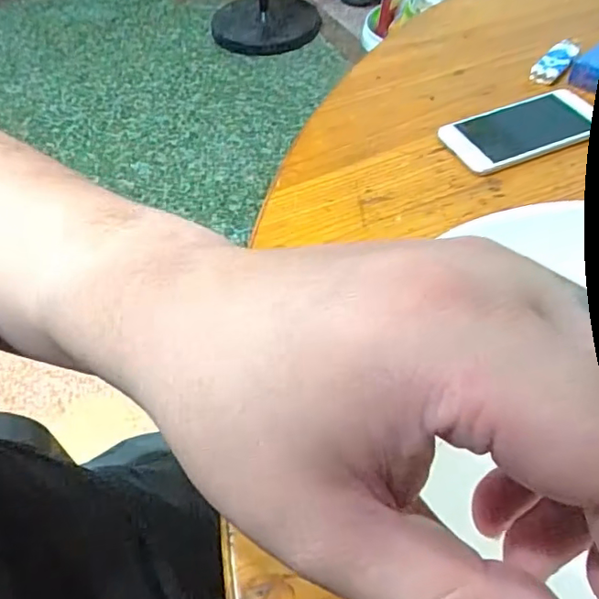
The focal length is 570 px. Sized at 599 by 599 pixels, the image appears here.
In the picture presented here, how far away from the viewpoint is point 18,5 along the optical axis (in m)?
2.409

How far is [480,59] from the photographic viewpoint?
0.555 metres

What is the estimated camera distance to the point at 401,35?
592 millimetres

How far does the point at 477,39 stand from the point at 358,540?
0.579 metres

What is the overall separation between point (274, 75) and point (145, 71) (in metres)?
0.489

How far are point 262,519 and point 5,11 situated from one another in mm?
2910

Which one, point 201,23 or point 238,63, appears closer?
point 238,63

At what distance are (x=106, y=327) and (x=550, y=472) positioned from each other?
0.392ft

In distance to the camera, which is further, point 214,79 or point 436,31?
point 214,79

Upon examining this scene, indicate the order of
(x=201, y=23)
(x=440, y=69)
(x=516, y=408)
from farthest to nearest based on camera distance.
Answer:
1. (x=201, y=23)
2. (x=440, y=69)
3. (x=516, y=408)

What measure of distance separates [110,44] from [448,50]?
1963mm

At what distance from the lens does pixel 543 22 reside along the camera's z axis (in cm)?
59.7

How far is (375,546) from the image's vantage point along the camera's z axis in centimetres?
12.0

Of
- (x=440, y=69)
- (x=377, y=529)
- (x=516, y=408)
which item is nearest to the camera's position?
(x=516, y=408)

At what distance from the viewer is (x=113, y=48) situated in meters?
2.160

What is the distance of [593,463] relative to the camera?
3.75 inches

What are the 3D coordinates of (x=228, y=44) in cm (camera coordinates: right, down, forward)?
(-26.7, -96.0, 213.4)

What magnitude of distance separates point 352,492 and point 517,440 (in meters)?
0.036

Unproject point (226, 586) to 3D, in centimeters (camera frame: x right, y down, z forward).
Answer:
(-3.5, 13.9, 27.4)

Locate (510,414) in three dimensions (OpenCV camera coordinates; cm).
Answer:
(3.6, 2.0, 9.7)

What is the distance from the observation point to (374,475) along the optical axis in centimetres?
11.4

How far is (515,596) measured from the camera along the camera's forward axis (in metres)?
0.119

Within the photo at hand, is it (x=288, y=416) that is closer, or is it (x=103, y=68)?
(x=288, y=416)
